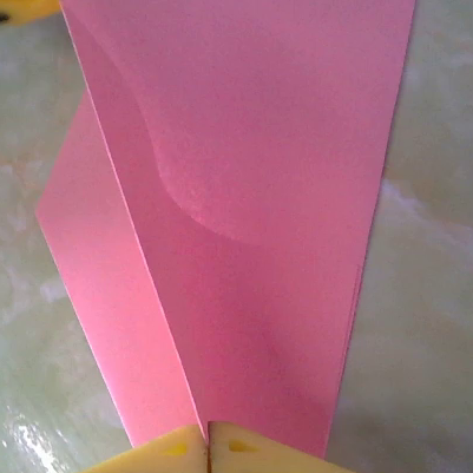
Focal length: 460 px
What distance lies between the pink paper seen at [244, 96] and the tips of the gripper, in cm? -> Around 9.8 centimetres.
